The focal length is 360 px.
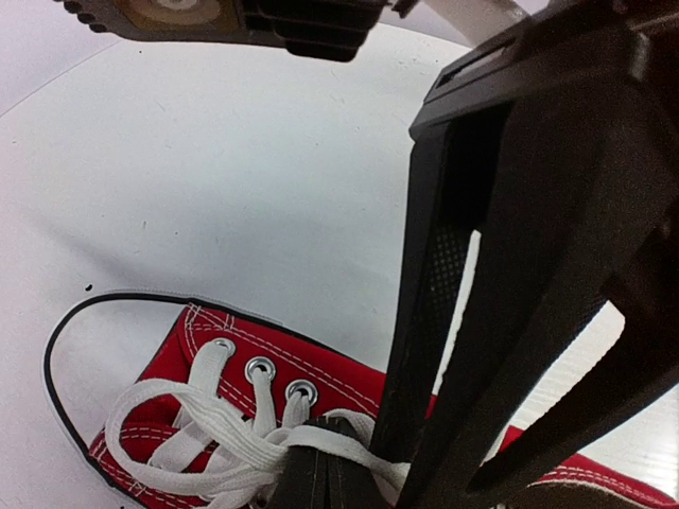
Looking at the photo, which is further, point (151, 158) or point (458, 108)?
point (151, 158)

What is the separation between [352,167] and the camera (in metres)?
0.249

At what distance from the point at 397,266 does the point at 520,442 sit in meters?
0.142

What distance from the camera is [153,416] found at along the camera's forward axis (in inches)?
3.78

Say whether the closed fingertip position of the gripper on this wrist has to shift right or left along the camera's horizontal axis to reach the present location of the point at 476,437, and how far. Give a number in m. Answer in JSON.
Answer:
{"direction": "right", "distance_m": 0.022}

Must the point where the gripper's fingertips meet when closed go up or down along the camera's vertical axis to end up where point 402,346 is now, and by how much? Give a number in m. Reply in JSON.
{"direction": "up", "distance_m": 0.032}

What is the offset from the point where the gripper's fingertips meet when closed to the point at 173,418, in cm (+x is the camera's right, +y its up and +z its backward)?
(-5.0, -0.2, -0.5)

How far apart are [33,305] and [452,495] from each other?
0.716 feet

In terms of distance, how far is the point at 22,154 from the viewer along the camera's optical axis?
0.796 feet

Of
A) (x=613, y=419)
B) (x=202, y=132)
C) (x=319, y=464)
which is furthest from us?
(x=202, y=132)

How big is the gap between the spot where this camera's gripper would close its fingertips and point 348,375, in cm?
2.2

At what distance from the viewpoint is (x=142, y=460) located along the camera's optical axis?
0.278 feet

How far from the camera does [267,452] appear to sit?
8.1 cm

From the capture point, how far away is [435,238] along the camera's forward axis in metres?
0.067

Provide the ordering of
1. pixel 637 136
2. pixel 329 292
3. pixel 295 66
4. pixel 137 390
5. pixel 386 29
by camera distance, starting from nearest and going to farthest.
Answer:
pixel 637 136
pixel 137 390
pixel 329 292
pixel 295 66
pixel 386 29

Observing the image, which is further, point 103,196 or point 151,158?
point 151,158

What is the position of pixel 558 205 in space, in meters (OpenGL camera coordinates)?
(0.026, 0.005, -0.036)

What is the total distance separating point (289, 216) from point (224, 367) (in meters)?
0.119

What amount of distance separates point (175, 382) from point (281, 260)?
10.0 centimetres

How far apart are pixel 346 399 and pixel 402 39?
507mm

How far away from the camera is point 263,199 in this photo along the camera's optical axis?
22.1 centimetres

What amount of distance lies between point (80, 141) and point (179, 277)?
7.49 inches

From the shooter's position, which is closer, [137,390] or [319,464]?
[319,464]

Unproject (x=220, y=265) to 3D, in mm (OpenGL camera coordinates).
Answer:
(-59, -9, -188)

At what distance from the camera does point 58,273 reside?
172 mm

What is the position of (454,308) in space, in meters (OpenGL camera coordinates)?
(0.025, -0.012, -0.070)

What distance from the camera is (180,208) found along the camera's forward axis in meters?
0.212
